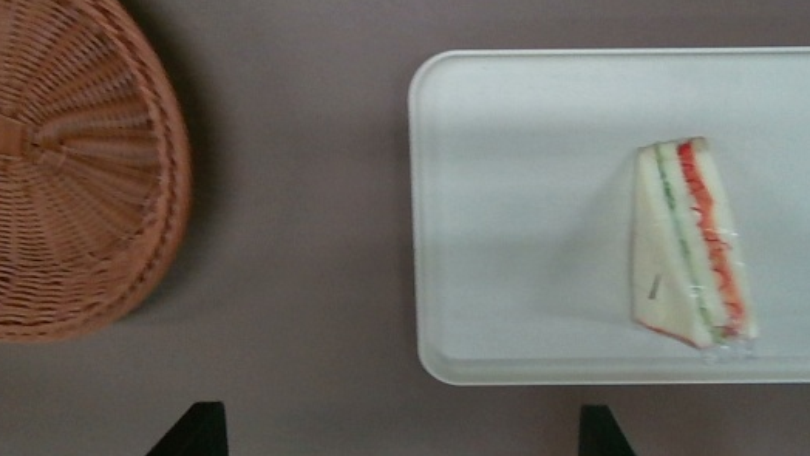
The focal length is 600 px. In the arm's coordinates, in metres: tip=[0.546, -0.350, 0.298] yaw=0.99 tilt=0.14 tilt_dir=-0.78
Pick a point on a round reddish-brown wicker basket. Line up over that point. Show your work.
Round reddish-brown wicker basket: pixel (71, 155)
Where the gripper would land: (443, 171)
Gap right in the picture ≈ -0.270 m
Gap up in the picture ≈ 0.018 m
Picture right, in the arm's axes = (cos(yaw), sin(yaw)) = (cos(0.99), sin(0.99)) = (0.549, 0.836)
Picture up, in the arm's axes = (-sin(yaw), cos(yaw)) = (-0.836, 0.549)
Move = gap right × picture right + gap up × picture up = -0.270 × (0.549, 0.836) + 0.018 × (-0.836, 0.549) = (-0.163, -0.216) m
Goal = tip + move = (0.546, -0.350) + (-0.163, -0.216) = (0.383, -0.566) m
Distance to move = √((-0.163)² + (-0.216)²) = 0.271 m
Lined up before moving (within 0.02 m)? 0.271 ≥ 0.02, so no
